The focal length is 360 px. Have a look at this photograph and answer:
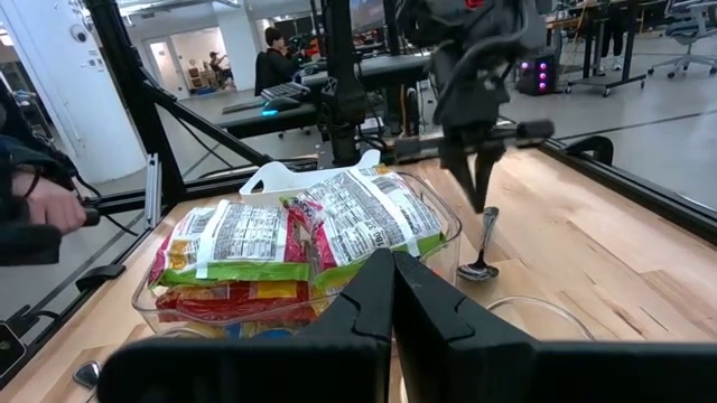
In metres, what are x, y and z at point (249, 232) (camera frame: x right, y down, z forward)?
(-0.085, 0.022, 0.281)

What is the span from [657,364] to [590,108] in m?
4.97

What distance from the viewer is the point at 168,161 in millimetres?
717

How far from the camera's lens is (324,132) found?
28.93 inches

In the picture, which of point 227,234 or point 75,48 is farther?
point 75,48

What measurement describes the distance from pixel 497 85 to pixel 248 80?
484.1cm

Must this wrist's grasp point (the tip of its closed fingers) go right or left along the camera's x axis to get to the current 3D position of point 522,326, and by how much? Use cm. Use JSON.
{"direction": "right", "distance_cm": 13.3}

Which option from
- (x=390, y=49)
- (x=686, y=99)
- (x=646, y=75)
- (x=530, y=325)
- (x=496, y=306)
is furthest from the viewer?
(x=646, y=75)

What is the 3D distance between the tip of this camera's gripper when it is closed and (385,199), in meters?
0.19

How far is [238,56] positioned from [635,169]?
173.03 inches

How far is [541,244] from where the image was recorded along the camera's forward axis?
424mm

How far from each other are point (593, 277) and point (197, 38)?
17.034ft

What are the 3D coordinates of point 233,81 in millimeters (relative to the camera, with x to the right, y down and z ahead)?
(-1632, -1591, 4703)

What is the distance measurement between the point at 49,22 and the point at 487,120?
4.34 metres

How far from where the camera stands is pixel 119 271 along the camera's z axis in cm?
51.4

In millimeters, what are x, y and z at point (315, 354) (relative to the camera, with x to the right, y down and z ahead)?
(-4, 14, 35)

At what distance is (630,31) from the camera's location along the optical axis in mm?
4508

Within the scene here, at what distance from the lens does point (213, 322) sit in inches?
10.66

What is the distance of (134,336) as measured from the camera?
387 mm

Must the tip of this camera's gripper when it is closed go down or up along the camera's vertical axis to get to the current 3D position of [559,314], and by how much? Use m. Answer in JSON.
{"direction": "down", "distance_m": 0.081}

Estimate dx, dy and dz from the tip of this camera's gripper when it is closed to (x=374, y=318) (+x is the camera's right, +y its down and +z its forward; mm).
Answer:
(-8, 2, -45)

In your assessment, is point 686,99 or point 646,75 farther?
point 646,75

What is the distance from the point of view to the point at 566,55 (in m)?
5.04

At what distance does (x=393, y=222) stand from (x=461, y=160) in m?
0.19

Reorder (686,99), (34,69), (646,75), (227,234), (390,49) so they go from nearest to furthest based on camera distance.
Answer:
(227,234) < (390,49) < (34,69) < (686,99) < (646,75)

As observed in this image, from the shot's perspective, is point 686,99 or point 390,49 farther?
point 686,99

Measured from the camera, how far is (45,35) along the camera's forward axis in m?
3.24
